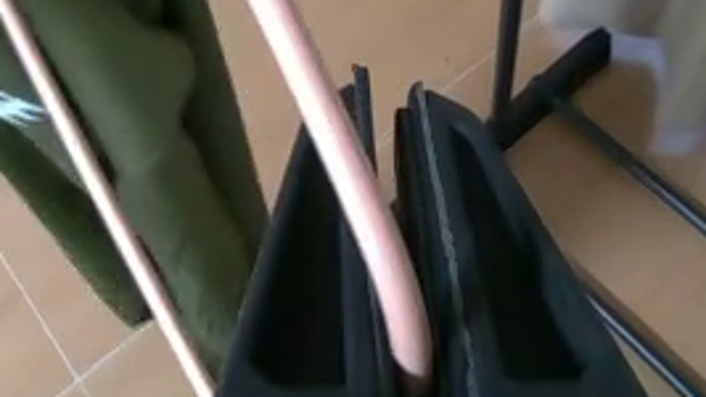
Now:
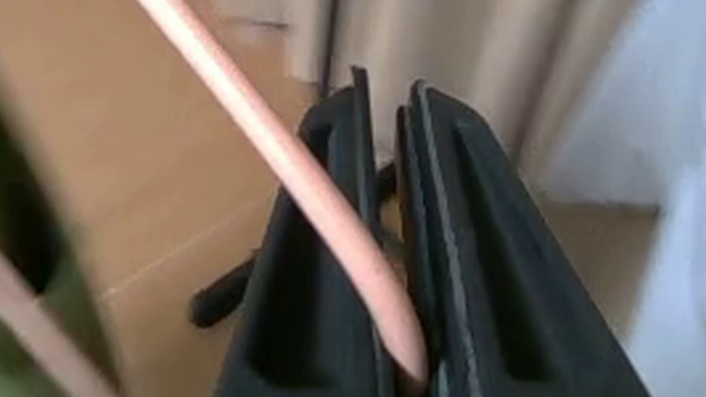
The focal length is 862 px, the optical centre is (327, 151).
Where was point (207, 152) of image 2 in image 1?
[379, 41]
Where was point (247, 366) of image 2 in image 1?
on the gripper
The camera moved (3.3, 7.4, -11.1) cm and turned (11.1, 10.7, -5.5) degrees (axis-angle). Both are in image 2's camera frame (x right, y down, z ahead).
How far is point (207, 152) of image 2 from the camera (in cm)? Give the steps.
Same point in image 1: (379, 41)
Lens distortion: small
Without the rotation = (379, 41) rotated by (-11.1, -10.7, 5.5) degrees = (220, 206)
Parallax in y = 206 - 152 = 54 px
Pixels from centre = 206 - 151 = 55 px
Depth = (focal length * move down - pixels from centre * move ahead) / parallax = (862 * 7.4 - 55 * (-11.1)) / 54 = (6378.8 - (-610.5)) / 54 = 6989.3 / 54 = 129.4 cm
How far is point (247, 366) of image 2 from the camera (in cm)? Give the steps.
Same point in image 1: it moves with the camera, so can't triangulate
Depth ≈ 8.4 cm
